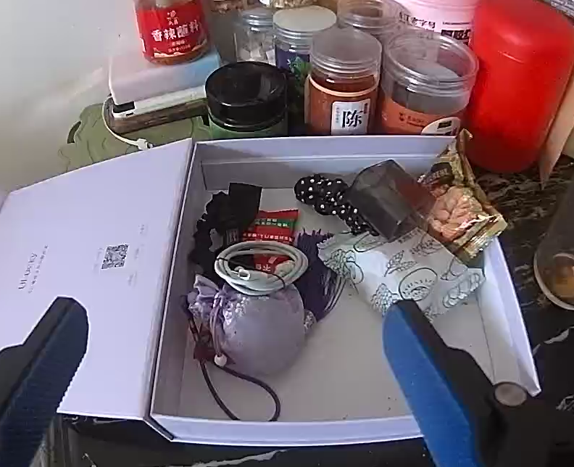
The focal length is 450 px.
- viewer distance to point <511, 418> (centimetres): 7
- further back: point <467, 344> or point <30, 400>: point <467, 344>
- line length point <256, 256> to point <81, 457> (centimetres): 20
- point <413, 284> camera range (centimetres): 29
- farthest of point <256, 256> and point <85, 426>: point <256, 256>
